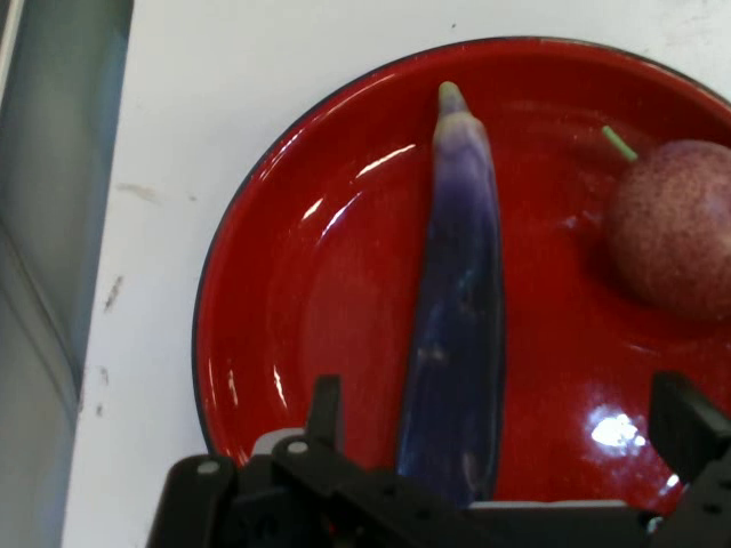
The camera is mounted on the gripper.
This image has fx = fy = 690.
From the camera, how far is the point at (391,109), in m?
Approximately 0.31 m
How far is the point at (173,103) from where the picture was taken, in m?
Approximately 0.36 m
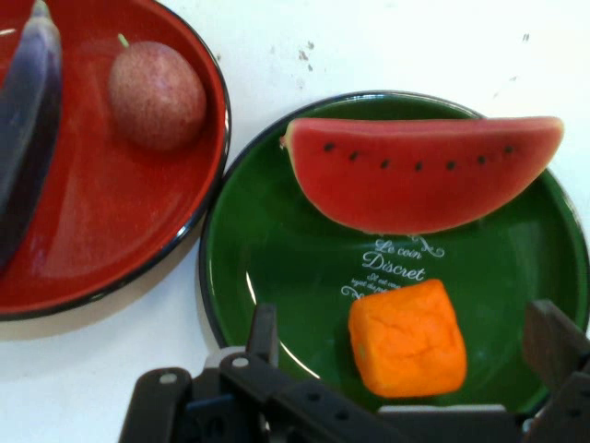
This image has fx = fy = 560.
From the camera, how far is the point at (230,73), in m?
Approximately 0.41 m
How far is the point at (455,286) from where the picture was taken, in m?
Approximately 0.34 m
